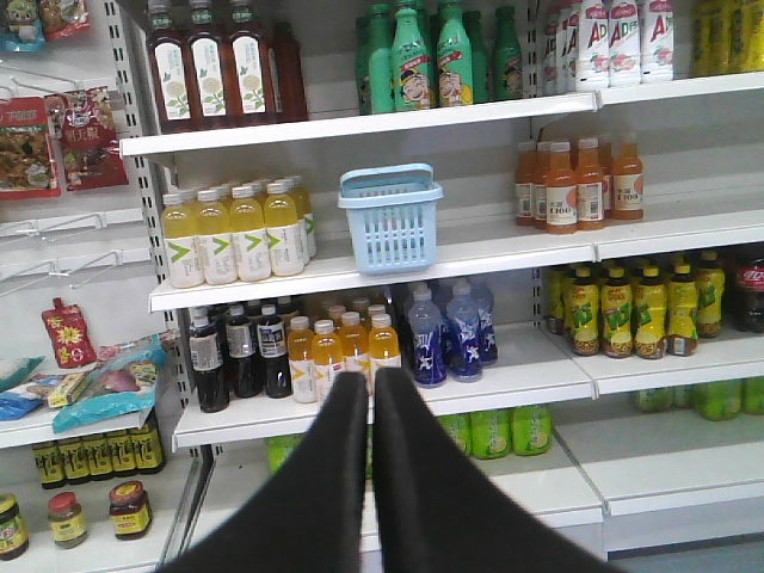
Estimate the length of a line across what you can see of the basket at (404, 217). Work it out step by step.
Real span ≈ 16.2 cm
Edges: (348, 224), (436, 214)
Apparent span = √((436 − 348)² + (224 − 214)²) = 89 px
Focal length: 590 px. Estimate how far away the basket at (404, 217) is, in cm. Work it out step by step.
Depth = focal length × real span ÷ apparent span = 590 × 16.2 ÷ 89 = 107.4 cm
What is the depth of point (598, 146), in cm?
136.4
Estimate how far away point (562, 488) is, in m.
1.303
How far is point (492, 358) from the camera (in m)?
1.369
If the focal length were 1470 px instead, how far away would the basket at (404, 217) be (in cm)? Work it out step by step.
Depth = focal length × real span ÷ apparent span = 1470 × 16.2 ÷ 89 = 267.6 cm
